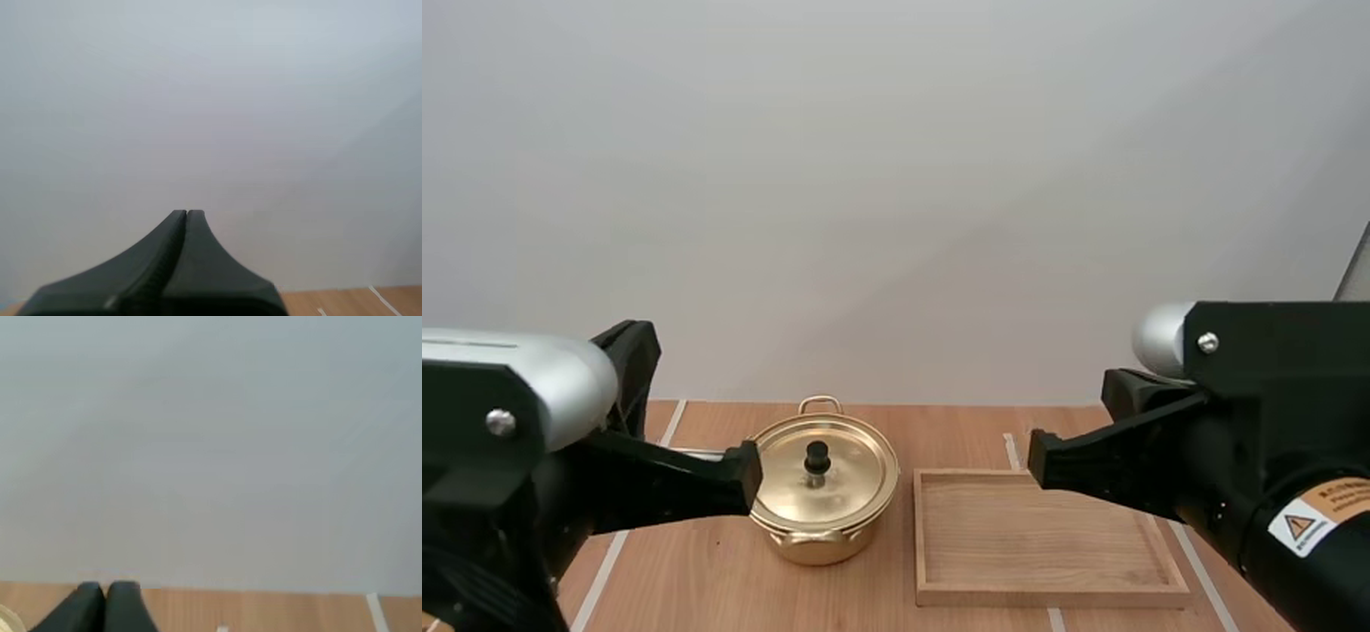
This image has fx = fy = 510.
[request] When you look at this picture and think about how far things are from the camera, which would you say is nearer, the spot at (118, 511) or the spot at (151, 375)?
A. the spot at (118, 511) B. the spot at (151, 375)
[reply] B
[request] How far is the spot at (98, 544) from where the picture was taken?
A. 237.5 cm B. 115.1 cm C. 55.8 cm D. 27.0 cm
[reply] C
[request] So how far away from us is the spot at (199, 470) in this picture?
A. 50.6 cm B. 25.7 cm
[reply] A
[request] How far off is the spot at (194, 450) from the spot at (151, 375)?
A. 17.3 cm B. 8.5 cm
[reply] B
